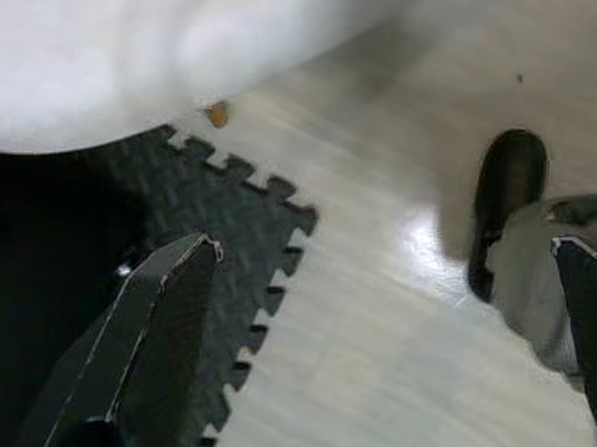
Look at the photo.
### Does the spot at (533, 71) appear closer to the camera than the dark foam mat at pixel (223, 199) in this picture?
yep

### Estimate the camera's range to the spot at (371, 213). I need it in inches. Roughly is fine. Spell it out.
twenty-six inches

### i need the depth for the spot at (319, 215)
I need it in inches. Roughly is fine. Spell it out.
twenty-six inches

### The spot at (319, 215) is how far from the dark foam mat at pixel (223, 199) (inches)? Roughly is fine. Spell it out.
four inches

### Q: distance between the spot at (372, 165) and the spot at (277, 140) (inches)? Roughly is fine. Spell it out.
five inches

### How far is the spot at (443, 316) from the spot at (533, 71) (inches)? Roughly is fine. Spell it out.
eleven inches

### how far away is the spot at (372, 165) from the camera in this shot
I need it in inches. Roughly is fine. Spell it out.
twenty-five inches

